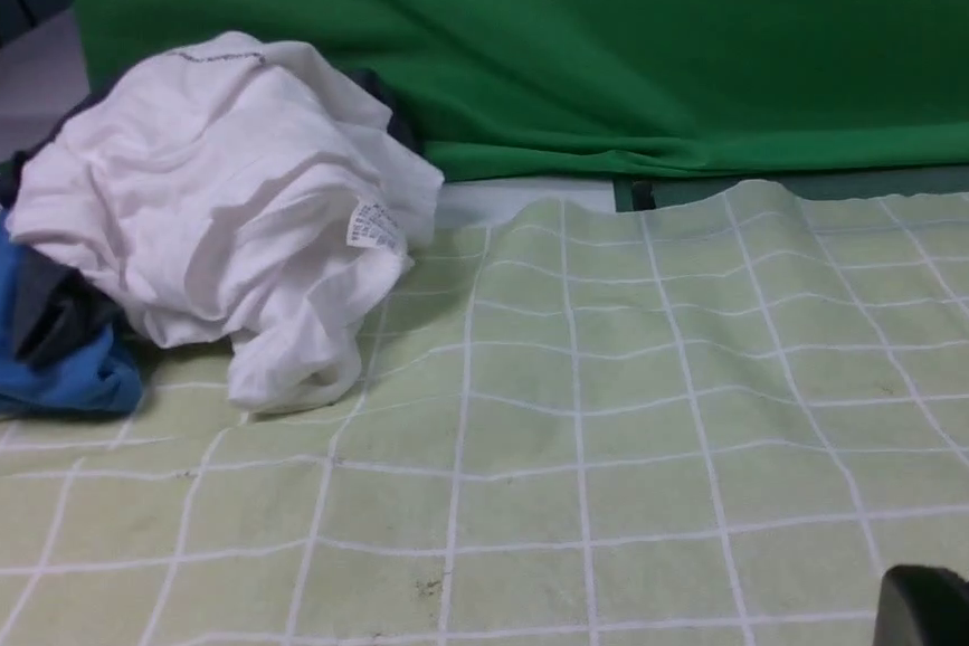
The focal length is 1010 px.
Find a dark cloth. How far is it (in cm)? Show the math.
Position in the image: (65, 311)
Opposite edges: (33, 366), (77, 271)
Apparent size = sqrt((77 - 33)^2 + (366 - 271)^2) = 105 px
Actual size: about 4.6 cm
Depth = focal length * actual size / apparent size = 1010 * 4.6 / 105 = 44.2 cm
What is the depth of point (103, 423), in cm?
41.9
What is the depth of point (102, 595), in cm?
33.3
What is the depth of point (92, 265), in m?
0.434
